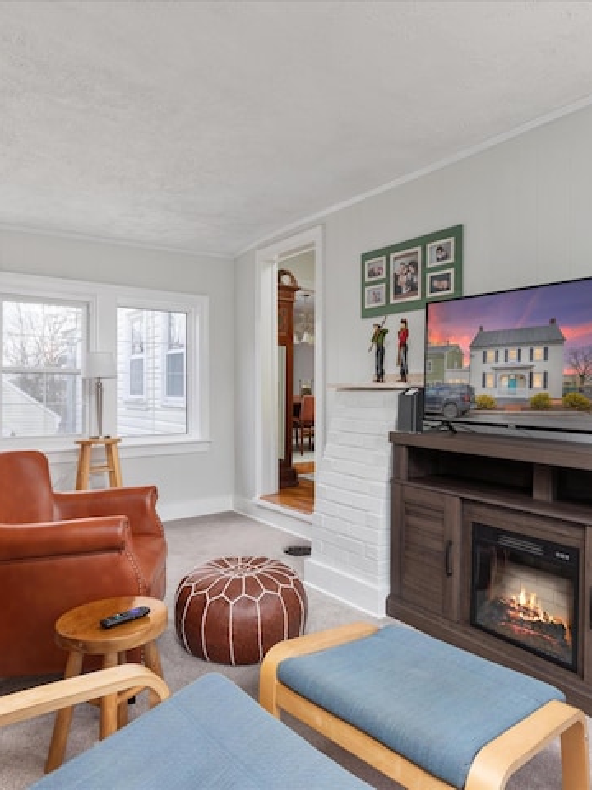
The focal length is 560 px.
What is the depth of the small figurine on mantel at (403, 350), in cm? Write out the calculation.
Edge pixels: (403, 318), (402, 382)
True size parallel to the image plane ≈ 38.7 cm
Apparent size = √((403 - 402)² + (382 - 318)²) = 64 px
Distance = focal length · true size / apparent size = 560 · 38.7 / 64 = 338.6 cm
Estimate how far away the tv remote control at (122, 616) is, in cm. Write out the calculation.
Edge pixels: (100, 625), (150, 609)
True size parallel to the image plane ≈ 17.0 cm
Apparent size = √((150 - 100)² + (625 - 609)²) = 52 px
Distance = focal length · true size / apparent size = 560 · 17.0 / 52 = 183.1 cm
